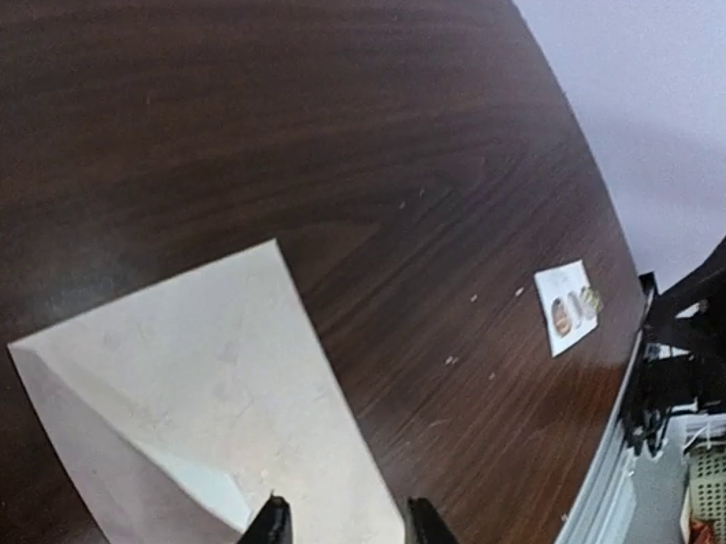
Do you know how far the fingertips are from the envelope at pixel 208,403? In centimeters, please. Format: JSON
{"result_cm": 8.1}
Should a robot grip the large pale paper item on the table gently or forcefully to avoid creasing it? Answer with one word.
Gently
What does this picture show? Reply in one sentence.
A large pale envelope-like paper item and a small white card with a few small roundish things on it lie on a dark wooden surface, with black gripper tips at the bottom edge.
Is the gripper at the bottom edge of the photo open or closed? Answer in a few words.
It is open.
